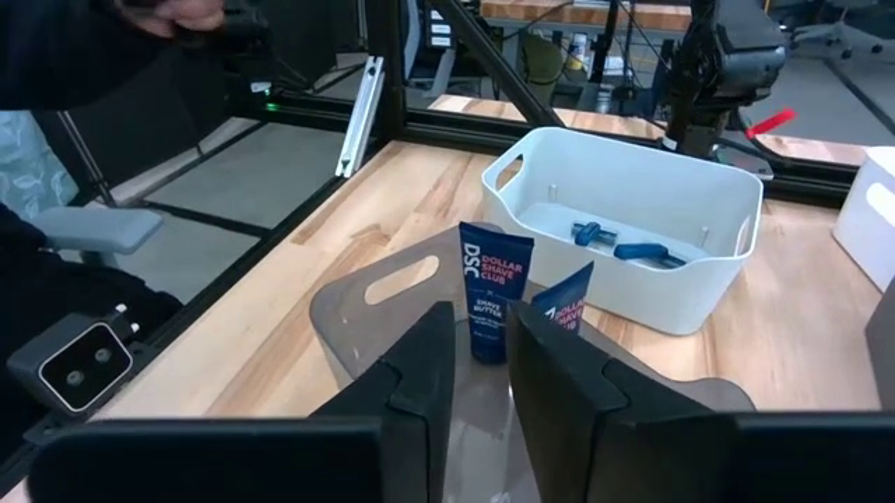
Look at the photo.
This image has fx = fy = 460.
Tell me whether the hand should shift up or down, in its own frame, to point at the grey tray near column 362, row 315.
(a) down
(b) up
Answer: (a)
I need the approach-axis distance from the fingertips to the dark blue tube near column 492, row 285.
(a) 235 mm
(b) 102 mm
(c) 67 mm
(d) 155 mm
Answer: (d)
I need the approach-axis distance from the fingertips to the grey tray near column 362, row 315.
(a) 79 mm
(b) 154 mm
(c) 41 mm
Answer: (b)
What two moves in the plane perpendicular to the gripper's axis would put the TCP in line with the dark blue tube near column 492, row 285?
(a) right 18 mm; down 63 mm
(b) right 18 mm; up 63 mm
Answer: (a)
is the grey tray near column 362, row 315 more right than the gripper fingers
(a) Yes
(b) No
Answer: (b)
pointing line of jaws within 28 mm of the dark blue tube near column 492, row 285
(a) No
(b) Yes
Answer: (a)
